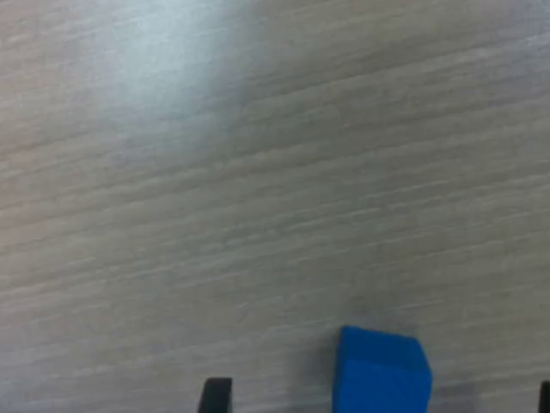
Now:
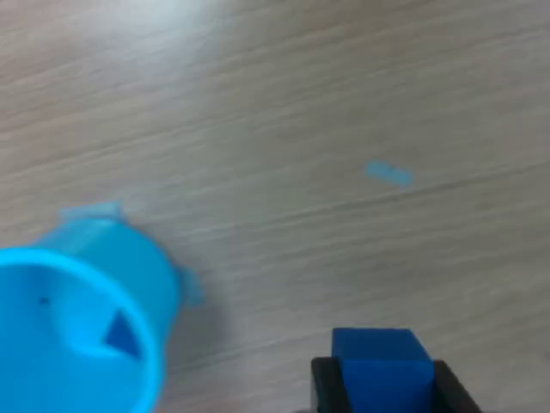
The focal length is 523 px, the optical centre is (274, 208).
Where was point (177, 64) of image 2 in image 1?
[65, 188]
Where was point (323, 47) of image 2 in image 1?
[275, 176]
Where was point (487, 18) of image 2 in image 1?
[518, 146]
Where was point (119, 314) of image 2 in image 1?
out of view
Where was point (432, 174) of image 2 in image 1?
[438, 368]
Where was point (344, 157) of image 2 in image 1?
[304, 332]
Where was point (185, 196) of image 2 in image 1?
[68, 377]
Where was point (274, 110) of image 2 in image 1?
[203, 259]
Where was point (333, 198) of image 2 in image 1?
[288, 393]
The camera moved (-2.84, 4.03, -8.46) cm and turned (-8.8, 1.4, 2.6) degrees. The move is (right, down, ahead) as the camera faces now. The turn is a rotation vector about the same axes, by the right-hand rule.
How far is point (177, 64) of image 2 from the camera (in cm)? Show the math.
Match in image 1: (65, 188)
Lens distortion: small
Corrected for the turn = (65, 188) rotated by (8.8, -1.4, -2.6) degrees = (44, 116)
Parallax in x = 44 − 177 = -133 px
Pixels from centre = 44 − 274 = -230 px
Depth = (focal length × move right − pixels from centre × move ahead) / parallax = (523 × (-2.84) − (-230) × (-8.46)) / (-133) = (-1485.32 − 1945.8) / (-133) = -3431.12 / (-133) = 25.8 cm
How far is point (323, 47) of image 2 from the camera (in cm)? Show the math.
Match in image 1: (275, 176)
Lens distortion: small
Corrected for the turn = (275, 176) rotated by (8.8, -1.4, -2.6) degrees = (259, 94)
Parallax in x = 259 − 323 = -64 px
Pixels from centre = 259 − 274 = -15 px
Depth = (focal length × move right − pixels from centre × move ahead) / parallax = (523 × (-2.84) − (-15) × (-8.46)) / (-64) = (-1485.32 − 126.9) / (-64) = -1612.22 / (-64) = 25.2 cm
